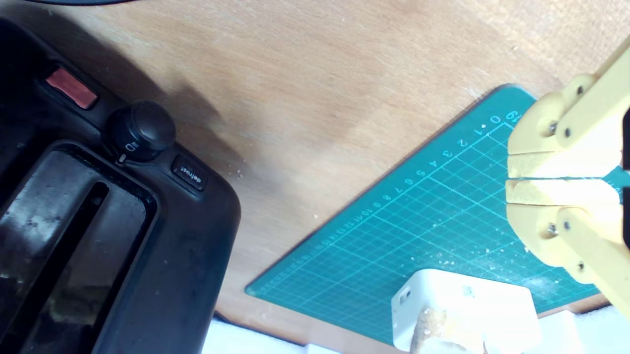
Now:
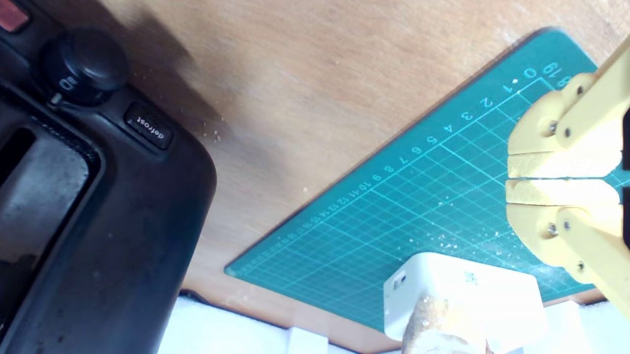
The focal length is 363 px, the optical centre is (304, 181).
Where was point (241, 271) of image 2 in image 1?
[260, 290]
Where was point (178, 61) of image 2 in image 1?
[209, 118]
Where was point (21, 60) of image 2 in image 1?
[94, 129]
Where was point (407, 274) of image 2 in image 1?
[411, 289]
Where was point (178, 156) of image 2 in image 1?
[212, 195]
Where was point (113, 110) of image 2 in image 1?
[163, 163]
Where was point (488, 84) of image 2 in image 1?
[462, 128]
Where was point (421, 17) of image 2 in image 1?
[402, 81]
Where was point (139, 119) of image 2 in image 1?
[182, 168]
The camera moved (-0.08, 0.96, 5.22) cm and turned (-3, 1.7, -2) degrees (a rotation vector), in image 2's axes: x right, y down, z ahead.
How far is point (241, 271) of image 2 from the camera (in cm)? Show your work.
Match in image 1: (260, 290)
Lens distortion: small
Without the rotation = (260, 290) rotated by (3, -1.7, 2) degrees = (246, 268)
Disparity in x = 246 - 241 = 5 px, too small to triangulate
Estimated depth: about 48.8 cm
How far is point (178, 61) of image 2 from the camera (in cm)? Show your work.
Match in image 1: (209, 118)
Lens distortion: small
Without the rotation = (209, 118) rotated by (3, -1.7, 2) degrees = (199, 94)
Disparity in y = 94 - 61 = 33 px
Pixels from centre = 94 - 181 = -87 px
Depth = (focal length * move down - pixels from centre * move ahead) / disparity = (363 * 0.96 - (-87) * 5.22) / 33 = (348.48 - (-454.14)) / 33 = 802.62 / 33 = 24.3 cm
